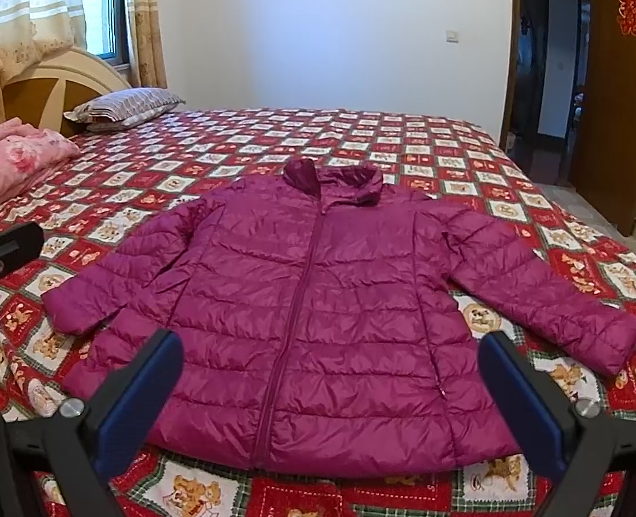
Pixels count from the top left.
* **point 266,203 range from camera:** 63.1 centimeters
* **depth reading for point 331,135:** 115.0 centimeters
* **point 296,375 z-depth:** 32.9 centimeters
